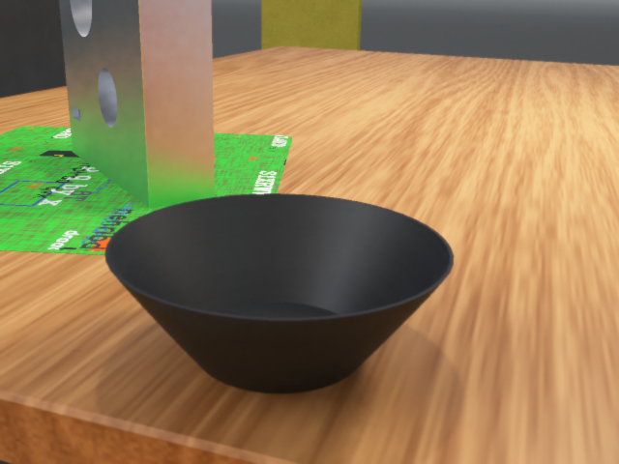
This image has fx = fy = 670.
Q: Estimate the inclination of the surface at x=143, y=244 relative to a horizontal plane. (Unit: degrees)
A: 57
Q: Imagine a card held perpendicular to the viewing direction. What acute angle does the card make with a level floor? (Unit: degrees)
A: 70
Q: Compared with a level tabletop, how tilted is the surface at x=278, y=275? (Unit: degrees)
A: 55
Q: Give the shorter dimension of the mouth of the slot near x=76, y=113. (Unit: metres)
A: 0.008
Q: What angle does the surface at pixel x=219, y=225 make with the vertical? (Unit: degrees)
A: 33
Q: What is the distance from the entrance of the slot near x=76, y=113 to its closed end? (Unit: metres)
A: 0.005
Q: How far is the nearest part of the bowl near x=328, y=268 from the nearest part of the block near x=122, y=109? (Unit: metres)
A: 0.124
